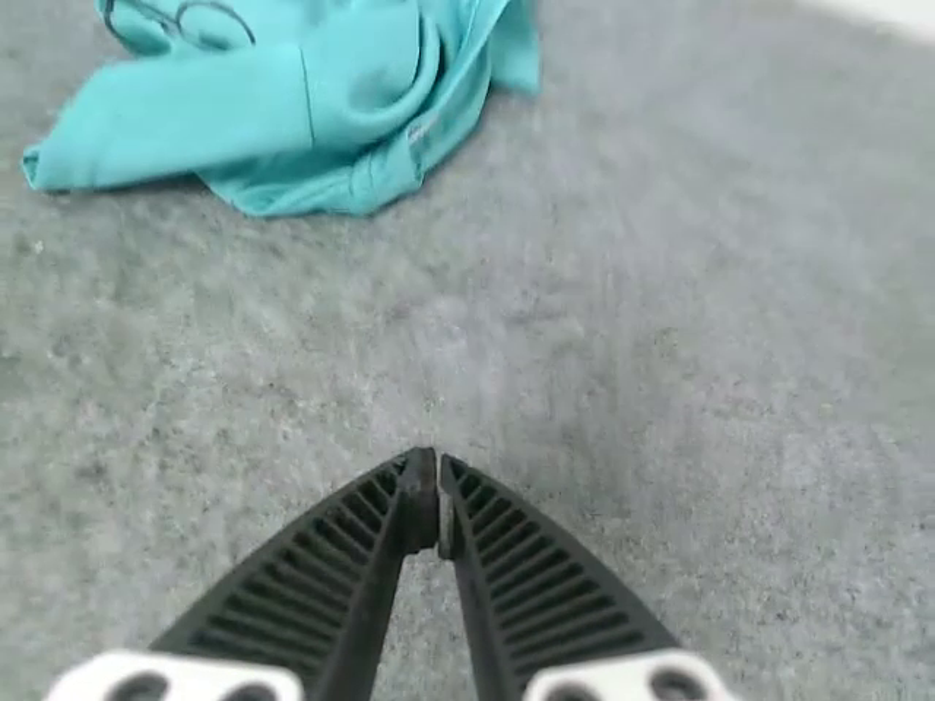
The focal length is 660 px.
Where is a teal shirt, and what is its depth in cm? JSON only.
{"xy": [294, 102], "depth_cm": 26.9}
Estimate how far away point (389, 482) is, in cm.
12.1
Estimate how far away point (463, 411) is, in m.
0.244
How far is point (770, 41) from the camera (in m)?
0.358
